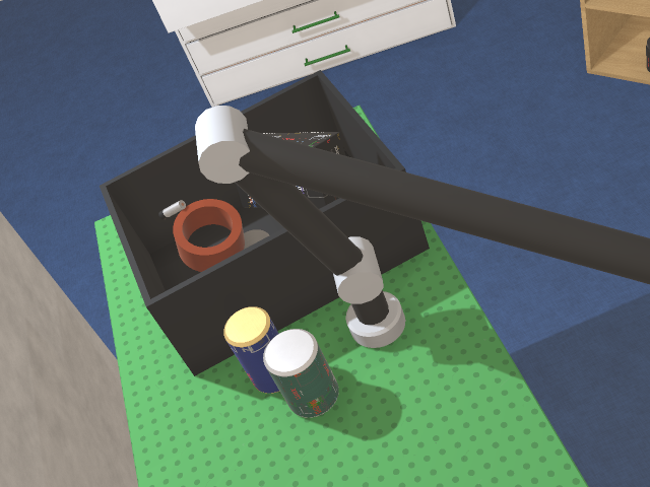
<question>How far back from the lens is the point at (x=276, y=285)? Reply in plain English.</question>
<answer>The point at (x=276, y=285) is at a depth of 1.27 m.</answer>
<question>what's the gap in depth from the point at (x=176, y=230) to the point at (x=385, y=131)
Reply in plain English.</question>
<answer>The depth gap between the point at (x=176, y=230) and the farther point at (x=385, y=131) is 1.47 m.</answer>
<question>Taking the can located at (x=252, y=344) as the reference, how far behind it is the point at (x=628, y=423) in depth? Reply in plain English.</question>
<answer>From the viewpoint, the point at (x=628, y=423) is farther than the can located at (x=252, y=344) by approximately 0.76 m.</answer>
<question>How far is the point at (x=616, y=145) from me, looking through this camera? Reply in plain English.</question>
<answer>Relative to the camera, the point at (x=616, y=145) sits at a depth of 2.48 m.</answer>
<question>I need to know which is nearer the camera, the point at (x=281, y=109) or the point at (x=67, y=255). Reply in plain English.</question>
<answer>Of the point at (x=281, y=109) and the point at (x=67, y=255), the camera is closer to the point at (x=281, y=109).</answer>
<question>Distance of the can located at (x=252, y=344) relative to the point at (x=281, y=109)? Reply in plain English.</question>
<answer>The vector from the point at (x=281, y=109) to the can located at (x=252, y=344) has a length of 0.45 m.</answer>
